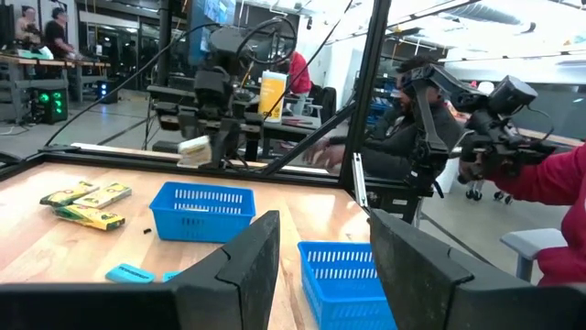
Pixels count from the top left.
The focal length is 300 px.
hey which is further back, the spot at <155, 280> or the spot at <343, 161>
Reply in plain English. The spot at <343, 161>.
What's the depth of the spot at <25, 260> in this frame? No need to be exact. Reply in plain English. Looks like 356 mm.
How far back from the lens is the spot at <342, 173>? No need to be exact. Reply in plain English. Around 819 mm.
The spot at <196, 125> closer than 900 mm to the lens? yes
